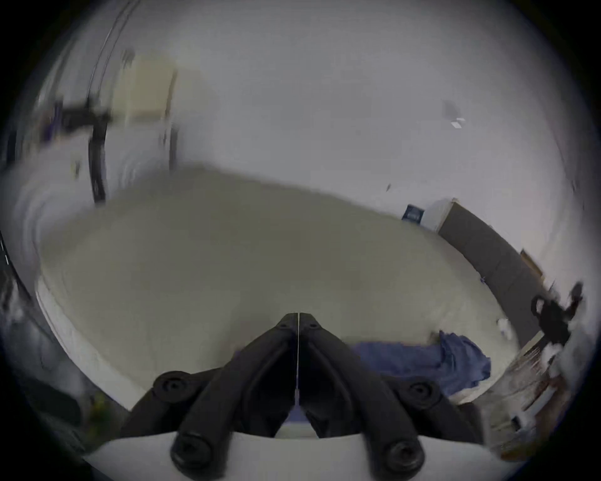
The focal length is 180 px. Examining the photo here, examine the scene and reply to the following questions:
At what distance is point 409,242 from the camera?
0.834 metres

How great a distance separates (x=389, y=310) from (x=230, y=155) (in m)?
1.238

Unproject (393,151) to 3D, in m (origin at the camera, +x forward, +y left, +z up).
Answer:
(0.998, -0.625, 0.608)

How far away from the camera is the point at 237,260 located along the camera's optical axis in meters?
0.417

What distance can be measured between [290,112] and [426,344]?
4.175ft

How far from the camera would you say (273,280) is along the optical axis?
0.397m

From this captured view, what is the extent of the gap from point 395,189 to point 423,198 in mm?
277

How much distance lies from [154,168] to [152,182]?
0.906 feet

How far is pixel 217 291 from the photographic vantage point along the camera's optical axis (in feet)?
1.073

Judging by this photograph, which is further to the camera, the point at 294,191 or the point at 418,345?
the point at 294,191

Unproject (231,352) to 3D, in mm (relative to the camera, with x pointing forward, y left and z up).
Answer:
(238, 113, -180)

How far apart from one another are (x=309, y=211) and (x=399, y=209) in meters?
0.834

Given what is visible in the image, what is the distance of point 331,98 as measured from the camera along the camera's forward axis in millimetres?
855

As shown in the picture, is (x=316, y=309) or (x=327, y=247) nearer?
(x=316, y=309)

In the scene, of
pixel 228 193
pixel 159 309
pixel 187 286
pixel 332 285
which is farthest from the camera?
pixel 228 193

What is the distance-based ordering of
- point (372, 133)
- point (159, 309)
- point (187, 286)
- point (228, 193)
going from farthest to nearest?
point (372, 133) > point (228, 193) > point (187, 286) > point (159, 309)

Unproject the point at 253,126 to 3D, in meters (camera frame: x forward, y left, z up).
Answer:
(0.963, 0.302, 0.739)

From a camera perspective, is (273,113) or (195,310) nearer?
(195,310)

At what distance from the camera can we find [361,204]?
120.6 cm

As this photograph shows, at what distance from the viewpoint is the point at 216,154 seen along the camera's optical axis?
3.467 ft

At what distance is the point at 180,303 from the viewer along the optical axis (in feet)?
0.906

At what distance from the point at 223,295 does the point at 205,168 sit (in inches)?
40.71

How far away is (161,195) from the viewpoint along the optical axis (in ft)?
1.894
